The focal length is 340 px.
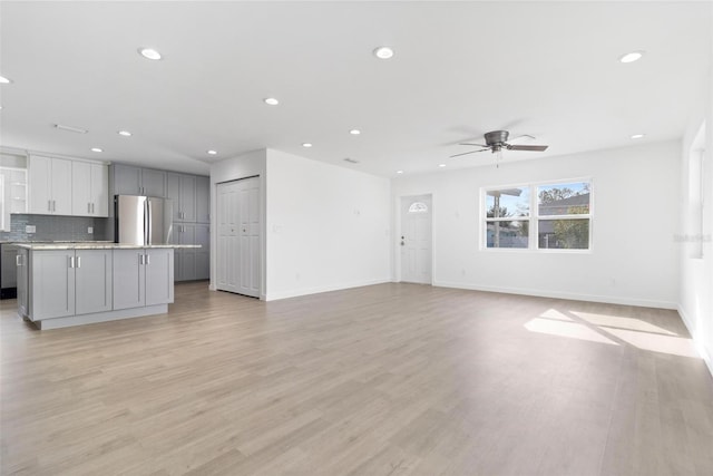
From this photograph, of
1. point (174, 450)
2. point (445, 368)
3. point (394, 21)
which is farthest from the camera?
point (445, 368)

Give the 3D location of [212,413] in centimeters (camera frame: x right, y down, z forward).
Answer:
(-87, 105, 206)

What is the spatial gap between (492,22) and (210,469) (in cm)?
310

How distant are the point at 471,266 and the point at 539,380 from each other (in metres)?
4.79

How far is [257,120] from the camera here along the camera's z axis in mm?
4410

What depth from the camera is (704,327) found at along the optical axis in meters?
3.11

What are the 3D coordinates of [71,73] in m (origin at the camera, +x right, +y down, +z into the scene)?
(-2.58, -1.49, 3.11)

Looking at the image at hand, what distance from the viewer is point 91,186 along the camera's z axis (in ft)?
22.6

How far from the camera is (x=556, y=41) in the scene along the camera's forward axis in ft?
8.46

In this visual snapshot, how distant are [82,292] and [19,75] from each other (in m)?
2.39

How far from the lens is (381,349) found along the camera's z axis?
3264 millimetres

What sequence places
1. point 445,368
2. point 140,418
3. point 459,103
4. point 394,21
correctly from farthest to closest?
1. point 459,103
2. point 445,368
3. point 394,21
4. point 140,418

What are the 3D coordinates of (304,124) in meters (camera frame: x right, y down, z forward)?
(-0.68, -1.50, 4.52)

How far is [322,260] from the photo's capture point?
6809 millimetres

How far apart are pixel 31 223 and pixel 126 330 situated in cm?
463

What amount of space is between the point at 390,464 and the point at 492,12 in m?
2.72

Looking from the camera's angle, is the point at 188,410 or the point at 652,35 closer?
the point at 188,410

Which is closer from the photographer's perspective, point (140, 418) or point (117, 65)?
point (140, 418)

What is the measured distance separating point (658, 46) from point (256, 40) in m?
3.06

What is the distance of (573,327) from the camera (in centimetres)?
413

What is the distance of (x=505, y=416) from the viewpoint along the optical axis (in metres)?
2.04

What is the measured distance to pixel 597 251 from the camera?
5.79 m

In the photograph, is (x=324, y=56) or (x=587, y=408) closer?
(x=587, y=408)
